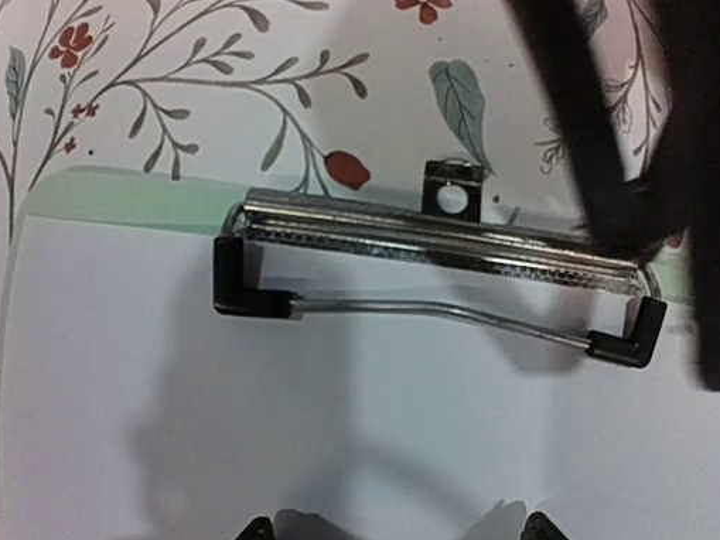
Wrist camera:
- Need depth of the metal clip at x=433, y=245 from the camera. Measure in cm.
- around 9.9 cm
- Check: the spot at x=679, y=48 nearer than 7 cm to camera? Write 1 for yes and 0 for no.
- 1
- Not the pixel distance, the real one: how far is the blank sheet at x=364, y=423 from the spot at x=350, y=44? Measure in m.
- around 0.091 m
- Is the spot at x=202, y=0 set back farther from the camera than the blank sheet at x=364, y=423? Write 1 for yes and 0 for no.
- 1
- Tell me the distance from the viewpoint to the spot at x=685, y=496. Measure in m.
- around 0.093 m
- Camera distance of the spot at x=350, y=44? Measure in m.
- around 0.115 m
